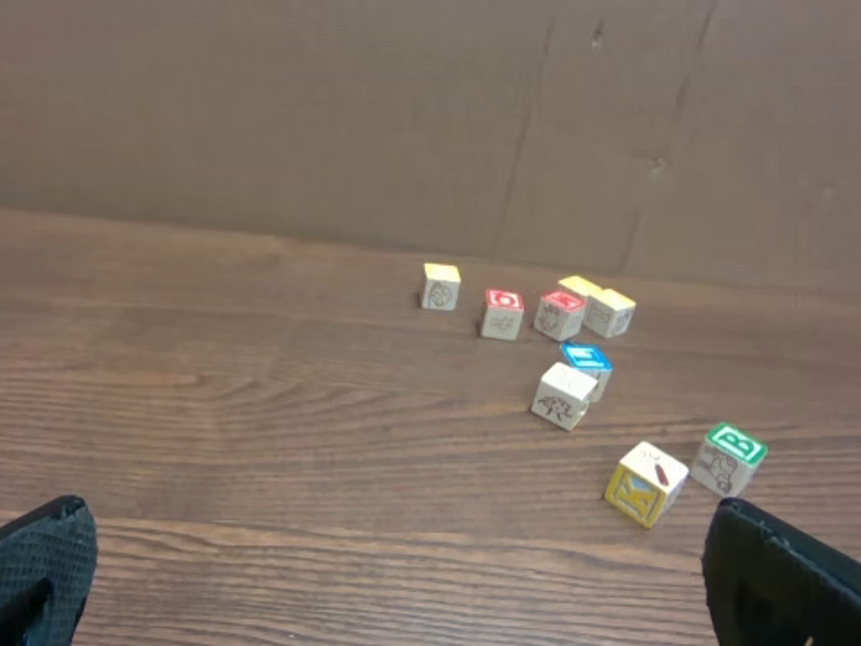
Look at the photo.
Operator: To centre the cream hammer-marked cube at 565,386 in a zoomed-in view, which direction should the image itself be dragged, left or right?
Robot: left
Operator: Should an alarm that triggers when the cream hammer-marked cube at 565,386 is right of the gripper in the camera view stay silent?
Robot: no
